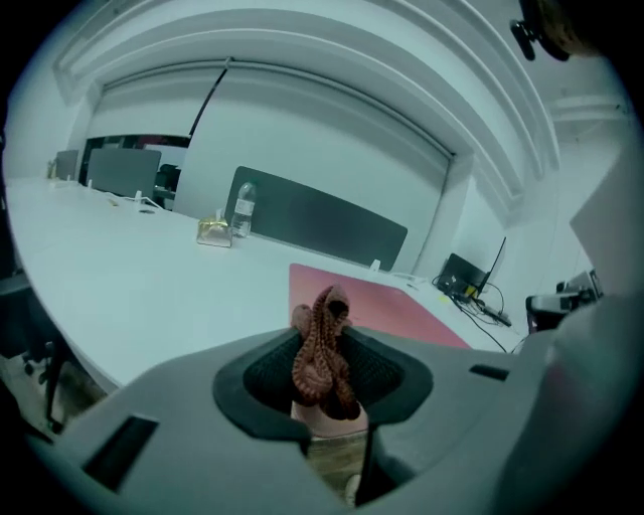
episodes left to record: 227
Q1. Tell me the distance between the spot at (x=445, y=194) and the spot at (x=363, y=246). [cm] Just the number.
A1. 91.6

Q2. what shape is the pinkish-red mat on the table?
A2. flat rectangle

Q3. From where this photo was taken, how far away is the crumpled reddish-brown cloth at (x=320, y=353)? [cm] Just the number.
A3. 9.3

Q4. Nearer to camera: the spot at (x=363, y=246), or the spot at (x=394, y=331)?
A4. spot at (x=394, y=331)

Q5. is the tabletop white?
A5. Yes, the tabletop is white.

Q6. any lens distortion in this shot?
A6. Yes, it's a strong fisheye view with curved lines and dark corners.

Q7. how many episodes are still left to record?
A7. There are 227 episodes left to record.

